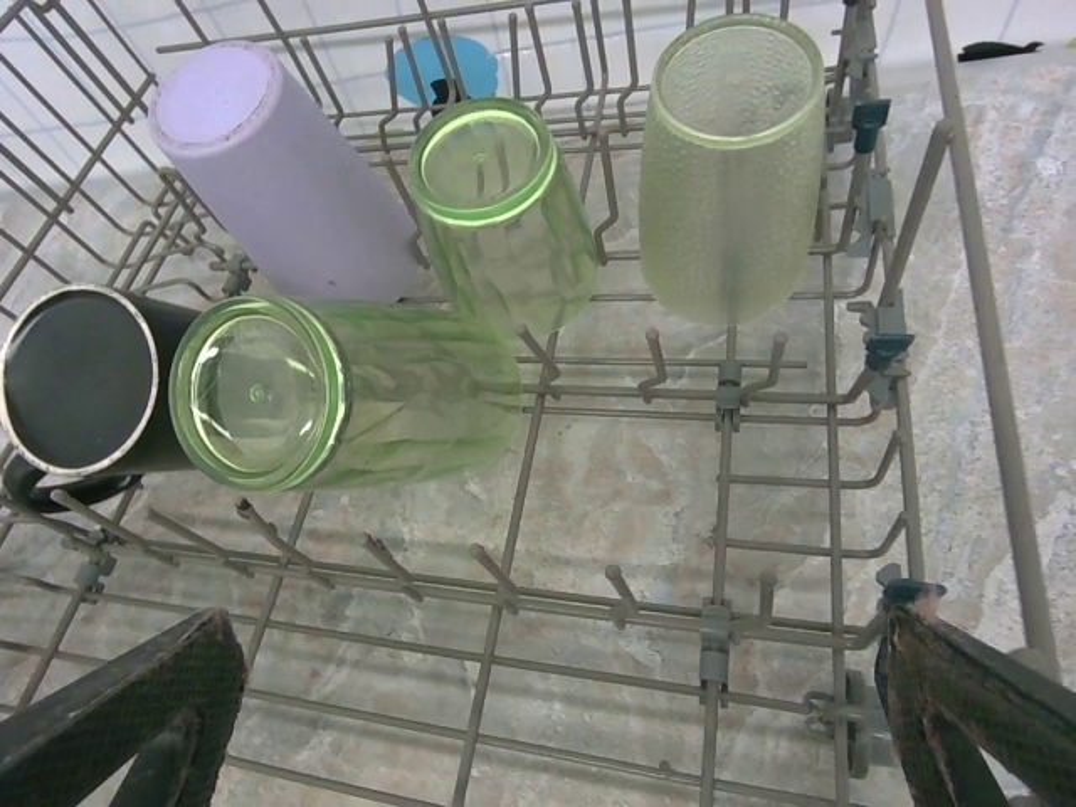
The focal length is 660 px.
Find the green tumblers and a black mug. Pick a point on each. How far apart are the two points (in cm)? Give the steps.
Green tumblers: pixel (505, 212), depth ≈ 26.5 cm
Black mug: pixel (84, 379), depth ≈ 26.7 cm
Gap in the image plane ≈ 18.5 cm
Depth gap = 26.7 − 26.5 = 0.2 cm
Distance = √(gap in the image plane² + depth gap²) = √(18.5² + 0.2²) = 18.5 cm
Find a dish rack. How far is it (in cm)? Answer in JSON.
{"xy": [723, 622], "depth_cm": 24.3}
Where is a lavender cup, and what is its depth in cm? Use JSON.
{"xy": [278, 168], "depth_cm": 27.5}
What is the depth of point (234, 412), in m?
0.203
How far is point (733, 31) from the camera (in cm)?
23.0
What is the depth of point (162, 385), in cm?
26.1
